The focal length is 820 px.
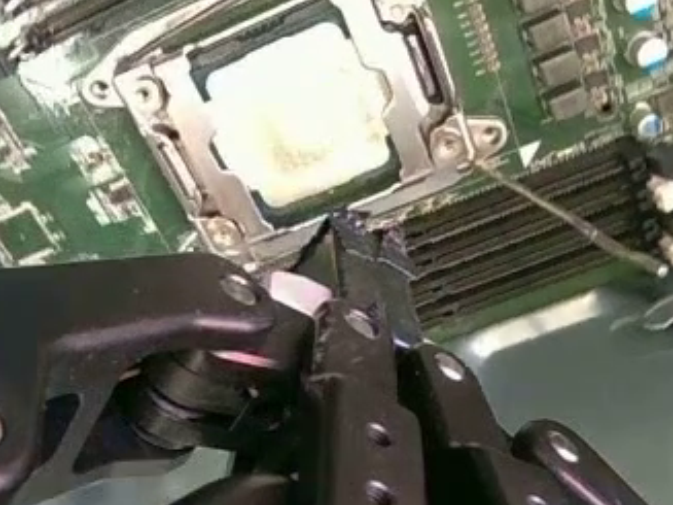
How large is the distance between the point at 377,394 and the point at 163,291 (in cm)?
3.0

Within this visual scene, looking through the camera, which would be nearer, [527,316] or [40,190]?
[40,190]

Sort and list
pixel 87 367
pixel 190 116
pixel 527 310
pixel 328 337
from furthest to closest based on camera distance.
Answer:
pixel 527 310, pixel 190 116, pixel 328 337, pixel 87 367

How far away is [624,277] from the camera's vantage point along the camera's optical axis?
0.850ft

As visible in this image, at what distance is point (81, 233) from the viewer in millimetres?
244

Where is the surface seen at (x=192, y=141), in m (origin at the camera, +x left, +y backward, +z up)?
(0.040, -0.225, 0.030)

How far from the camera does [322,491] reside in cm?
7.8

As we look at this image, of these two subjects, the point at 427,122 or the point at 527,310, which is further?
the point at 527,310

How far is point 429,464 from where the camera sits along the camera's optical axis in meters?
0.106

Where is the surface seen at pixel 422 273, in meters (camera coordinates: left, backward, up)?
(-0.026, -0.254, -0.007)

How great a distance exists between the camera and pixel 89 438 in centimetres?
9.9

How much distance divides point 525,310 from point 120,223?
0.426 feet

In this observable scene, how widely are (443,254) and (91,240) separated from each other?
0.350 ft

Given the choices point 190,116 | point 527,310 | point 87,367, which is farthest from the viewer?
point 527,310

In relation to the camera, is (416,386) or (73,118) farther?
(73,118)

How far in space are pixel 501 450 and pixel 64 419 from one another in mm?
56

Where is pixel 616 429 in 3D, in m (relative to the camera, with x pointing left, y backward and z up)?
(-0.075, -0.219, -0.048)

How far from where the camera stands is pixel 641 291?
257 millimetres

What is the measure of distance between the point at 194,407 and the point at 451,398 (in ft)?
0.120

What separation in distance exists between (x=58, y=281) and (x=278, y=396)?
0.117ft

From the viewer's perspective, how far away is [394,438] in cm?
9.2

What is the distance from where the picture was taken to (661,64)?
0.222 meters

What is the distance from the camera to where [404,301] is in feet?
0.467
